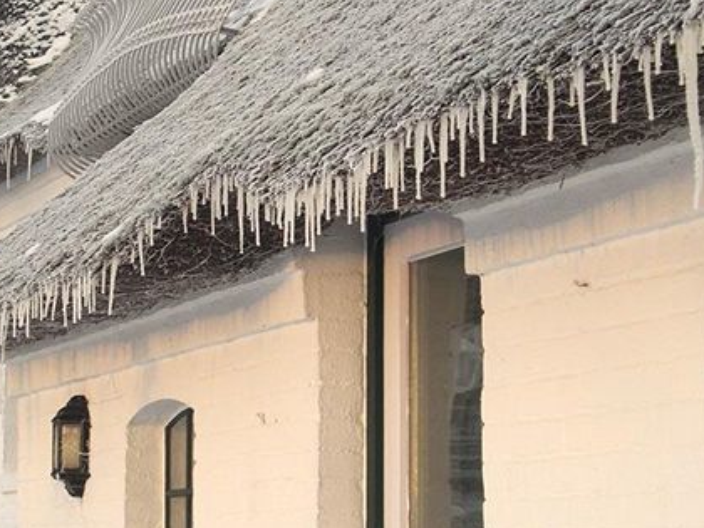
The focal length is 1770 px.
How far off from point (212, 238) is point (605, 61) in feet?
8.19

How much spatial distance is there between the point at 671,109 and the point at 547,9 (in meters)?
0.43

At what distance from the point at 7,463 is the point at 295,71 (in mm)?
5840

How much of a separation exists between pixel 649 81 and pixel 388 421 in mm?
2604

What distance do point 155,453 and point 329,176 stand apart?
3.25 meters

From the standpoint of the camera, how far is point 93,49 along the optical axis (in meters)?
10.5

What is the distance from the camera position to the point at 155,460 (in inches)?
301

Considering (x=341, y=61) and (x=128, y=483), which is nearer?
(x=341, y=61)

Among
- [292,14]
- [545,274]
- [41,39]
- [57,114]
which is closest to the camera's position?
[545,274]

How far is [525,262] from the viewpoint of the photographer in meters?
5.15

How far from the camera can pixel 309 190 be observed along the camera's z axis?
4.75m

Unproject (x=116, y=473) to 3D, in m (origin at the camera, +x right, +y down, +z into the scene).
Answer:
(-1.03, 0.92, 7.67)

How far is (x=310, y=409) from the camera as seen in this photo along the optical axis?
610cm

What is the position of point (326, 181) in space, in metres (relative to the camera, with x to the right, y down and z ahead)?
(-0.07, -0.22, 4.69)

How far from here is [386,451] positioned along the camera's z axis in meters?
6.10

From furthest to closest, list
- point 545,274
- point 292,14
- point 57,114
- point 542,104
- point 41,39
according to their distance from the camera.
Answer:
1. point 41,39
2. point 57,114
3. point 292,14
4. point 545,274
5. point 542,104

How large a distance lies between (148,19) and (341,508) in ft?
12.5

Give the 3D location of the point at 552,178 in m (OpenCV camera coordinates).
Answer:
(0.55, -0.24, 5.00)

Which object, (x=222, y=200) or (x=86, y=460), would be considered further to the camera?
(x=86, y=460)

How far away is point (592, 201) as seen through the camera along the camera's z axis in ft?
16.0

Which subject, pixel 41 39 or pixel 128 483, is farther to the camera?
pixel 41 39

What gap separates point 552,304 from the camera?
502 centimetres

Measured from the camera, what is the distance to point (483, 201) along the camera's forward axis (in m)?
5.29
